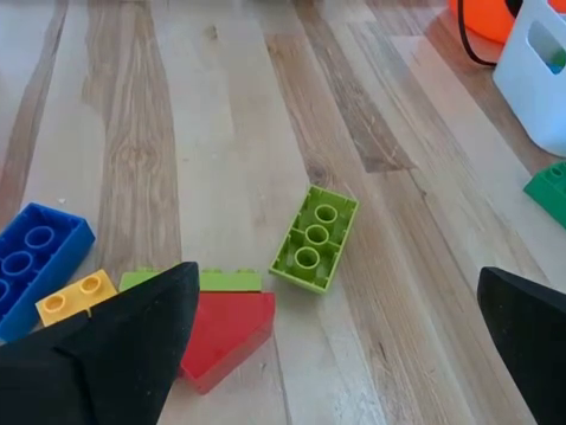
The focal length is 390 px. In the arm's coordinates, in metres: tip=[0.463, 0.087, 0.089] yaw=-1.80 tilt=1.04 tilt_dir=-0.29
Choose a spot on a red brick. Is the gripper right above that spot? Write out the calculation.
Red brick: at (223, 337)
Spot straight below the gripper: (306, 380)
Offset right in the picture ~ -0.039 m
Offset up in the picture ~ 0.008 m
Picture right, in the arm's axes = (cos(yaw), sin(yaw)) = (cos(-1.80), sin(-1.80)) = (-0.227, -0.974)
Picture up, in the arm's axes = (-sin(yaw), cos(yaw)) = (0.974, -0.227)
Move = offset right * picture right + offset up * picture up = -0.039 * (-0.227, -0.974) + 0.008 * (0.974, -0.227) = (0.017, 0.036) m
Target = tip + move = (0.463, 0.087) + (0.017, 0.036) = (0.480, 0.123) m
Distance to move = sqrt(0.017**2 + 0.036**2) = 0.040 m
Lined up (within 0.02 m)? 0.040 >= 0.02, so no
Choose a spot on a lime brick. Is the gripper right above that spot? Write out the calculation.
Lime brick: at (315, 238)
Spot straight below the gripper: (306, 380)
Offset right in the picture ~ 0.004 m
Offset up in the picture ~ 0.073 m
Picture right, in the arm's axes = (cos(yaw), sin(yaw)) = (cos(-1.80), sin(-1.80)) = (-0.227, -0.974)
Picture up, in the arm's axes = (-sin(yaw), cos(yaw)) = (0.974, -0.227)
Move = offset right * picture right + offset up * picture up = 0.004 * (-0.227, -0.974) + 0.073 * (0.974, -0.227) = (0.070, -0.020) m
Target = tip + move = (0.463, 0.087) + (0.070, -0.020) = (0.533, 0.067) m
Distance to move = sqrt(0.070**2 + (-0.020)**2) = 0.073 m
Lined up (within 0.02 m)? 0.073 >= 0.02, so no
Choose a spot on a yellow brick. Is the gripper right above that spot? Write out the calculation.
Yellow brick: at (77, 300)
Spot straight below the gripper: (306, 380)
Offset right in the picture ~ -0.109 m
Offset up in the picture ~ 0.025 m
Picture right, in the arm's axes = (cos(yaw), sin(yaw)) = (cos(-1.80), sin(-1.80)) = (-0.227, -0.974)
Picture up, in the arm's axes = (-sin(yaw), cos(yaw)) = (0.974, -0.227)
Move = offset right * picture right + offset up * picture up = -0.109 * (-0.227, -0.974) + 0.025 * (0.974, -0.227) = (0.049, 0.100) m
Target = tip + move = (0.463, 0.087) + (0.049, 0.100) = (0.512, 0.187) m
Distance to move = sqrt(0.049**2 + 0.100**2) = 0.111 m
Lined up (within 0.02 m)? 0.111 >= 0.02, so no
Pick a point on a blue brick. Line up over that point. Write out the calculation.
Blue brick: at (8, 263)
Spot straight below the gripper: (306, 380)
Offset right in the picture ~ -0.147 m
Offset up in the picture ~ 0.043 m
Picture right, in the arm's axes = (cos(yaw), sin(yaw)) = (cos(-1.80), sin(-1.80)) = (-0.227, -0.974)
Picture up, in the arm's axes = (-sin(yaw), cos(yaw)) = (0.974, -0.227)
Move = offset right * picture right + offset up * picture up = -0.147 * (-0.227, -0.974) + 0.043 * (0.974, -0.227) = (0.075, 0.133) m
Target = tip + move = (0.463, 0.087) + (0.075, 0.133) = (0.538, 0.220) m
Distance to move = sqrt(0.075**2 + 0.133**2) = 0.153 m
Lined up already (within 0.02 m)? 0.153 >= 0.02, so no
